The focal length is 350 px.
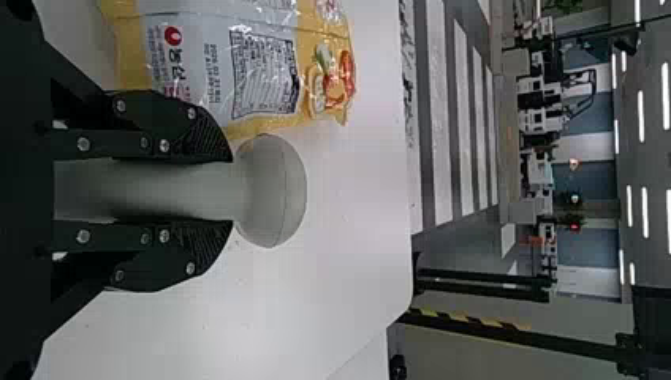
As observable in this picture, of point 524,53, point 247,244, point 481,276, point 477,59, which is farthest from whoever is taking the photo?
point 524,53

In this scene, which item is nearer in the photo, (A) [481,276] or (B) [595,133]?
(A) [481,276]

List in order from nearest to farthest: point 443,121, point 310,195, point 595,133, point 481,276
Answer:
1. point 310,195
2. point 481,276
3. point 443,121
4. point 595,133

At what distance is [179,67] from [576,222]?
14862mm

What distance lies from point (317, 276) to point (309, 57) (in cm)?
23.2

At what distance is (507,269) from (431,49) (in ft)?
16.373

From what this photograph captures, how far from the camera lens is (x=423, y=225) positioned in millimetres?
2807

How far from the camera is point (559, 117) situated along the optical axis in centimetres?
849.0

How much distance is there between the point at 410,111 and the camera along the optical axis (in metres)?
2.665

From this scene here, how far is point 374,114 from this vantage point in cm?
51.0

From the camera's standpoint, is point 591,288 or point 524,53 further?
point 591,288

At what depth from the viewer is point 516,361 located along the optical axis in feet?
6.262

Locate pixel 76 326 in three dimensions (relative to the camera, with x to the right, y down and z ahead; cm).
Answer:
(-15.4, 8.1, 19.8)

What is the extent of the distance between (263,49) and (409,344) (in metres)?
2.352

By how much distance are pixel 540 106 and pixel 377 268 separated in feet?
29.988

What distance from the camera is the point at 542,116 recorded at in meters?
8.031

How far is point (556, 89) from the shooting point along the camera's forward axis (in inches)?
334.63

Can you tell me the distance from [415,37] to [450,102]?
1002 mm

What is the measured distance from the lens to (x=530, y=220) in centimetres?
582.0

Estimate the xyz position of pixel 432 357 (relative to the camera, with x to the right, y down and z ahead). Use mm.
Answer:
(580, 1065, 2160)

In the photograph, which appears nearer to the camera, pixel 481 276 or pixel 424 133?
pixel 481 276

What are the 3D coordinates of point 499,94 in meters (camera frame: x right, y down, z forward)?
(2.866, -1.709, 6.194)

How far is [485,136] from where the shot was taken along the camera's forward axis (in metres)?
5.119
